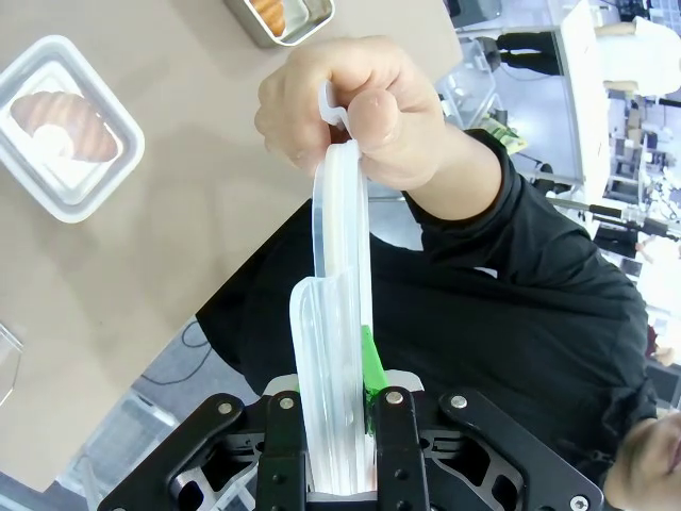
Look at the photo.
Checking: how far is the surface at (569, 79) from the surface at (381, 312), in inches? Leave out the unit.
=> 71.2
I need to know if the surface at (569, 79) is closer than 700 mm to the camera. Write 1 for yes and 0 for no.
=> 0
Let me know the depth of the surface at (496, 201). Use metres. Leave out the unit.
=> 0.378
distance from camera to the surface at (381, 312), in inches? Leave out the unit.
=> 19.1
